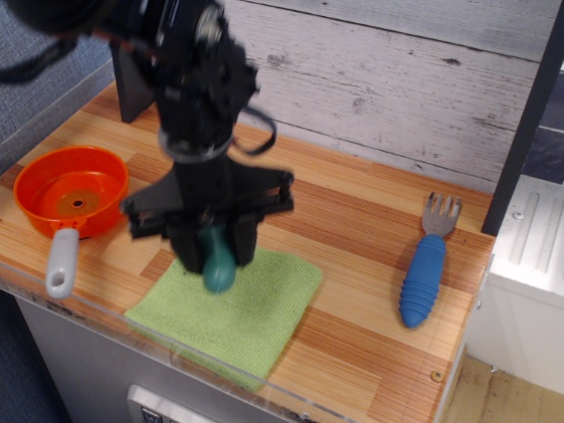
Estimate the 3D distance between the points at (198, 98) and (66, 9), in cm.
10.2
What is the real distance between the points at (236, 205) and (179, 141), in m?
0.069
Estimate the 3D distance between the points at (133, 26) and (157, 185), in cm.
14.6
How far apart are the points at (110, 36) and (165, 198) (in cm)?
13.3
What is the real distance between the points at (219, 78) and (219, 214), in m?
0.109
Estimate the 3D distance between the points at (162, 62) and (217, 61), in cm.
4.7
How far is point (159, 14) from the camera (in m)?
0.232
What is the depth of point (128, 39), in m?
0.227
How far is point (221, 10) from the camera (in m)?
0.266
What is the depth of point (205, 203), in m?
0.350
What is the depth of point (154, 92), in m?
0.299
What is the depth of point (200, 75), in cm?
29.7
